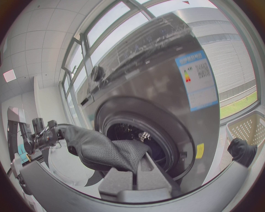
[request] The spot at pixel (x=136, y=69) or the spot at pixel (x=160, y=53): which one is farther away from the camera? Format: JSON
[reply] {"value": "spot at pixel (x=136, y=69)"}
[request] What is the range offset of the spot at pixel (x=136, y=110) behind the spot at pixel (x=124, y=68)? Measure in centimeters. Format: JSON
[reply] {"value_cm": 3.5}
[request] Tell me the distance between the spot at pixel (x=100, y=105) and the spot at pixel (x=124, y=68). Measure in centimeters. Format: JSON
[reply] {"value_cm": 17.7}
